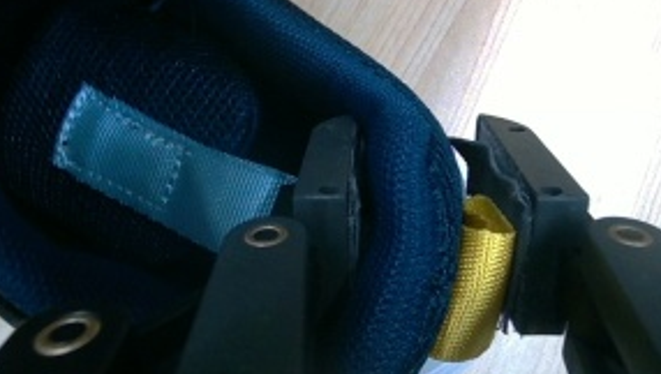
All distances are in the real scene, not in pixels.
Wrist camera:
Between the spot at pixel (581, 105) and the spot at pixel (477, 12), the distance is 2.0 inches.
The difference in camera distance, the spot at pixel (655, 183) minus the spot at pixel (105, 21), is 1.5 inches.
The distance from the padded heel collar @ (403, 241) to the spot at pixel (509, 151) is 1.1 inches.
The padded heel collar @ (403, 241) and the spot at pixel (652, 167) differ in depth, and the closer of them is the padded heel collar @ (403, 241).
The distance between the lens and the spot at pixel (477, 12) is 6.9 inches.
The distance from the camera to the spot at pixel (581, 105) is 6.7 inches.
